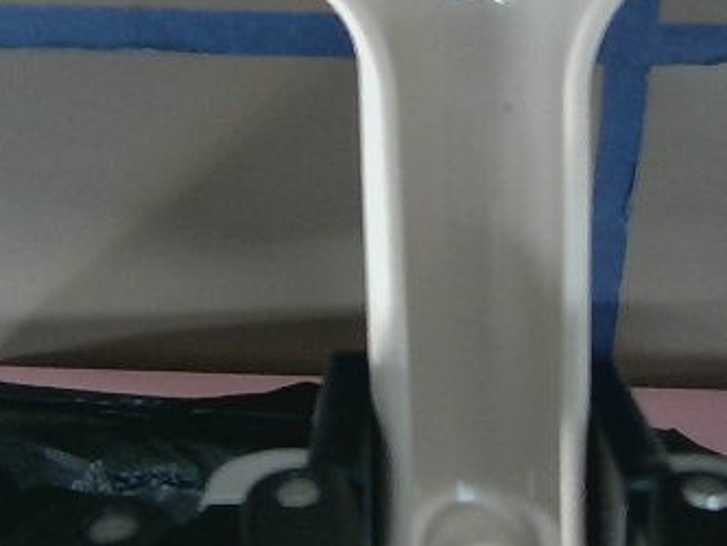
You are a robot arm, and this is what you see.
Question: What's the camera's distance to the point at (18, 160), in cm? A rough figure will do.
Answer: 23 centimeters.

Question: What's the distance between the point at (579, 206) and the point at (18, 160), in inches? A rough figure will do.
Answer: 6 inches.

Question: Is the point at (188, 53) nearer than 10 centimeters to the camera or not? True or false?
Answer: False.

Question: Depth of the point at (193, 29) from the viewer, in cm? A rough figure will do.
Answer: 22 centimeters.

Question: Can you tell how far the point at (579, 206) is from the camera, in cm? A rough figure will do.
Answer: 14 centimeters.

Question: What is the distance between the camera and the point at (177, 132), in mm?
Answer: 228 millimeters.

